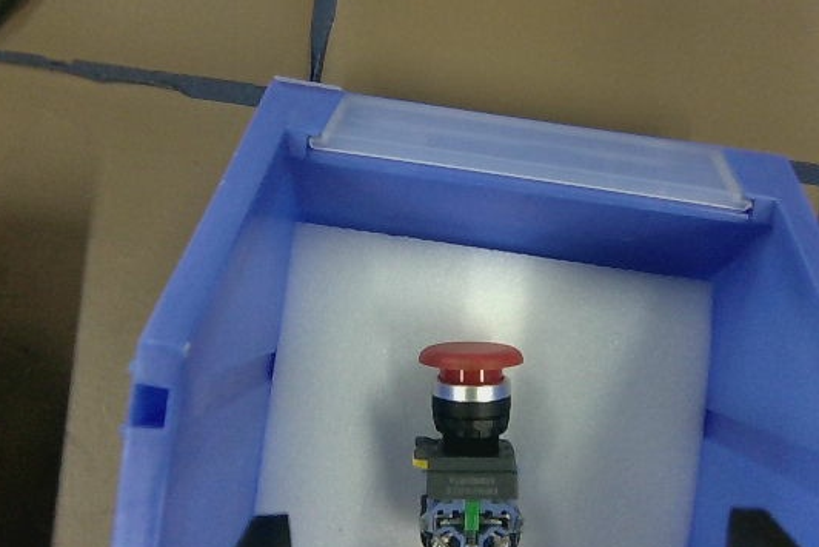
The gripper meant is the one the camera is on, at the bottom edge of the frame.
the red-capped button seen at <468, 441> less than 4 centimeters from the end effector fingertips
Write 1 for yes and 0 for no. 0
